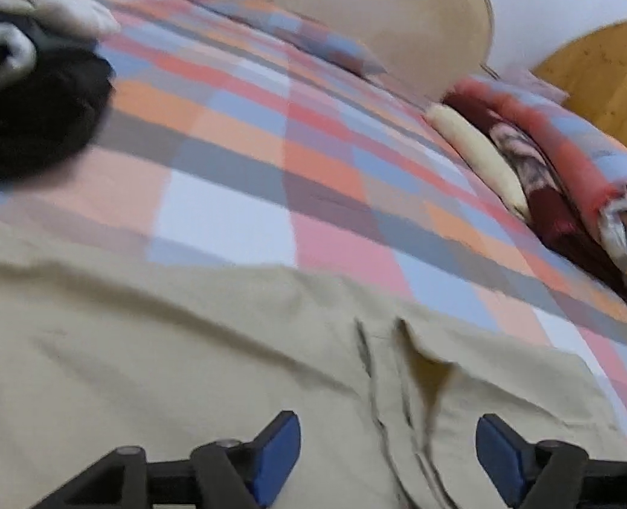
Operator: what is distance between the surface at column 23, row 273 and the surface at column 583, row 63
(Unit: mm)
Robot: ~2043mm
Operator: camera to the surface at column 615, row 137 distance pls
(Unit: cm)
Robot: ~129.1cm
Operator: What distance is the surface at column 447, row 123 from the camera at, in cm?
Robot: ~126.1cm
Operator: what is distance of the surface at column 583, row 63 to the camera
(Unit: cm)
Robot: ~154.0cm
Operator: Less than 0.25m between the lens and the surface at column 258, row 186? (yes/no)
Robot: no
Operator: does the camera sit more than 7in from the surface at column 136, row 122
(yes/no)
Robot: yes
